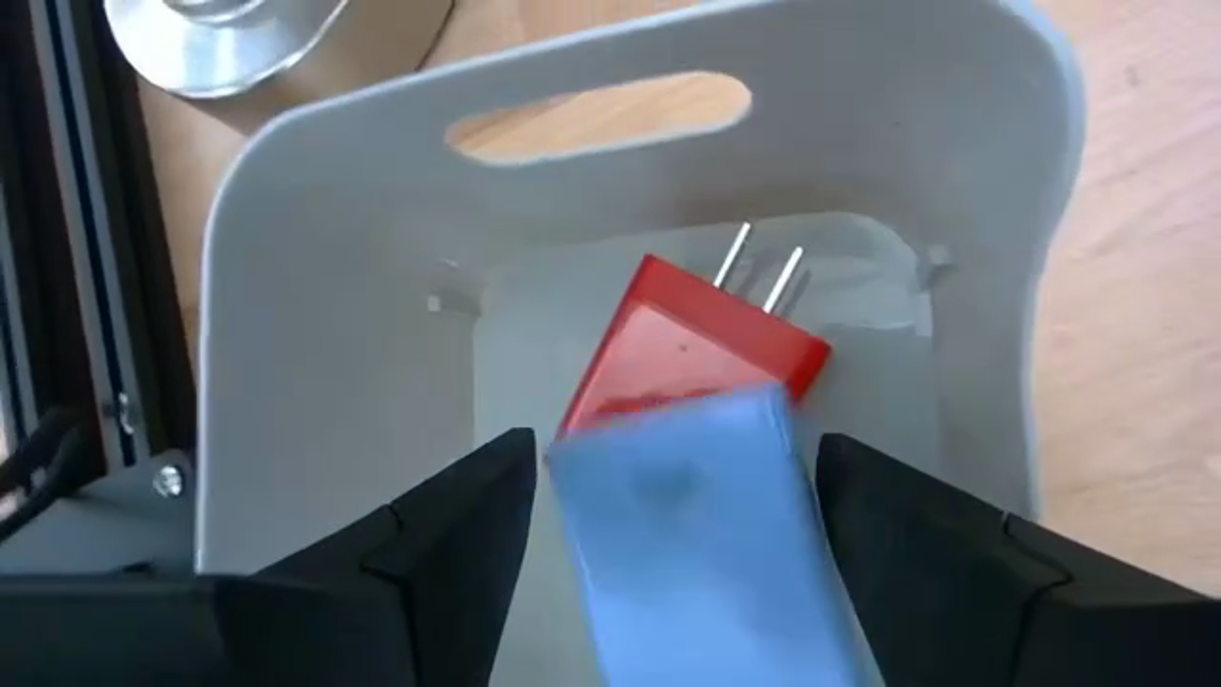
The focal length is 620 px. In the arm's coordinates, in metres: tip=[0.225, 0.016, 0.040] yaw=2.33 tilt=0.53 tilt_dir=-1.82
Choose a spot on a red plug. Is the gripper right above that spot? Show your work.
Red plug: at (693, 344)
Spot straight below the gripper: (673, 457)
Offset right in the image: about 0.000 m
Offset up in the image: about 0.022 m
Image right, in the arm's axes = (cos(yaw), sin(yaw)) = (cos(2.33), sin(2.33)) = (-0.688, 0.725)
Image up, in the arm's axes = (-sin(yaw), cos(yaw)) = (-0.725, -0.688)
Move = offset right * image right + offset up * image up = 0.000 * (-0.688, 0.725) + 0.022 * (-0.725, -0.688) = (-0.016, -0.015) m
New position = tip + move = (0.225, 0.016) + (-0.016, -0.015) = (0.209, 0.001) m
Length of the move = sqrt((-0.016)^2 + (-0.015)^2) = 0.022 m
Lined up (within 0.02 m)? 0.022 >= 0.02, so no
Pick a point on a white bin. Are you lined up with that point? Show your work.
White bin: at (416, 270)
Spot straight below the gripper: (673, 457)
Offset right in the image: about -0.072 m
Offset up in the image: about 0.043 m
Image right, in the arm's axes = (cos(yaw), sin(yaw)) = (cos(2.33), sin(2.33)) = (-0.688, 0.725)
Image up, in the arm's axes = (-sin(yaw), cos(yaw)) = (-0.725, -0.688)
Move = offset right * image right + offset up * image up = -0.072 * (-0.688, 0.725) + 0.043 * (-0.725, -0.688) = (0.018, -0.082) m
New position = tip + move = (0.225, 0.016) + (0.018, -0.082) = (0.243, -0.066) m
Length of the move = sqrt(0.018^2 + (-0.082)^2) = 0.084 m
Lined up (within 0.02 m)? 0.084 >= 0.02, so no
